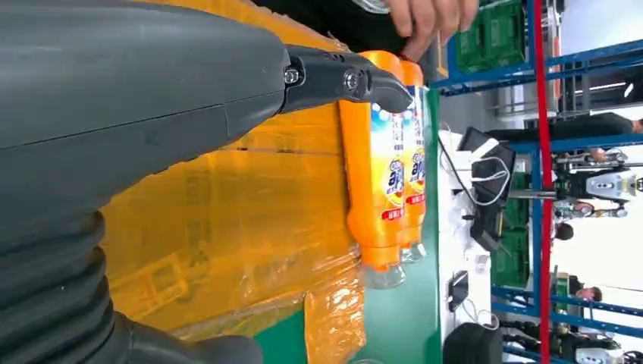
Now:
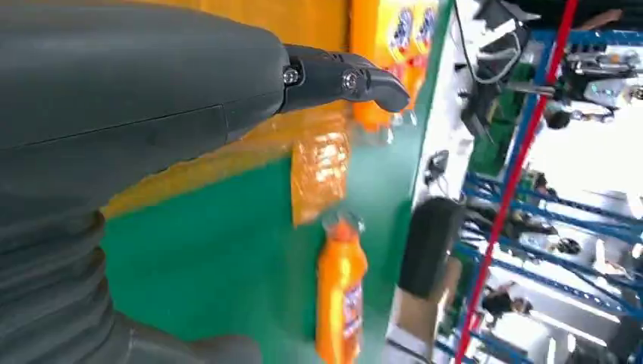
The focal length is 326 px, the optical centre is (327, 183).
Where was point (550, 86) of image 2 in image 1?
[550, 190]
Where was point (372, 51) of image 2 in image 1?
[371, 199]
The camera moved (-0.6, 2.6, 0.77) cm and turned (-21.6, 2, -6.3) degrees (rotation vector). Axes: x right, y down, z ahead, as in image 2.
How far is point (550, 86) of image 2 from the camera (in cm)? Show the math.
Same point in image 1: (550, 190)
Lens distortion: small
Corrected for the turn = (550, 190) rotated by (21.6, -2, 6.3) degrees = (549, 89)
Parallax in y = 89 − 86 = 3 px, too small to triangulate
Depth ≈ 172.7 cm
